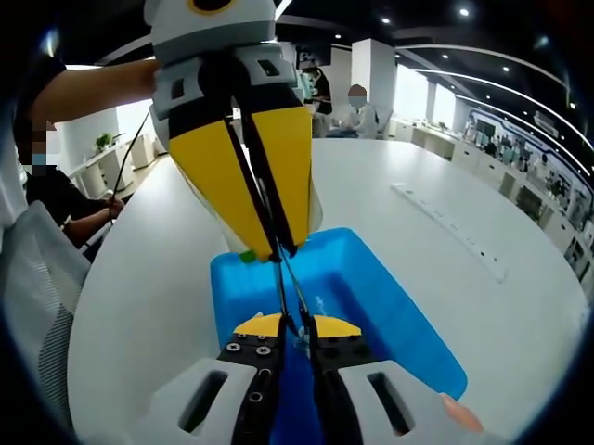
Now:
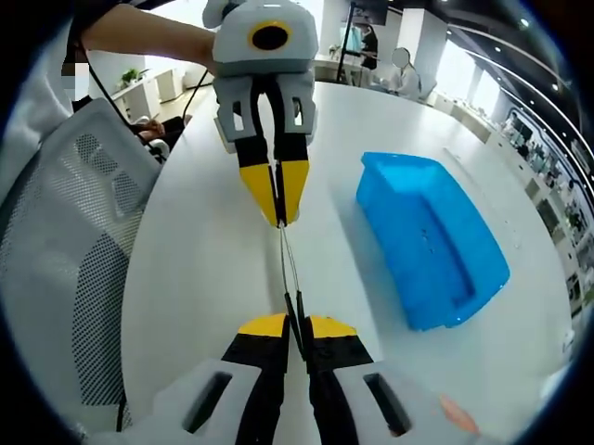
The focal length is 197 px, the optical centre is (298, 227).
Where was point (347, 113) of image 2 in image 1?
hidden
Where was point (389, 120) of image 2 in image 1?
[320, 173]
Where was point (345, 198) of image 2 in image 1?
hidden
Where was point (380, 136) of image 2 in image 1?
hidden
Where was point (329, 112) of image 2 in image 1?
hidden
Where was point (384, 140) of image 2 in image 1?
hidden
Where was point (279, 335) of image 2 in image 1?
on the gripper
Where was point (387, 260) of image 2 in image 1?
hidden
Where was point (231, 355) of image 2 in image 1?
on the gripper
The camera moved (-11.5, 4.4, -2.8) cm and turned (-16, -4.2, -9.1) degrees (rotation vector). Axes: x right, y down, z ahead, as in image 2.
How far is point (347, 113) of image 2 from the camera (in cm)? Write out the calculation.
Same point in image 1: hidden, so can't triangulate
Depth by eye ≈ 37.2 cm
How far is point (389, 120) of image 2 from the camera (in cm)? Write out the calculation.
Same point in image 1: (320, 173)
Lens distortion: too large to triangulate
Depth by eye ≈ 38.3 cm
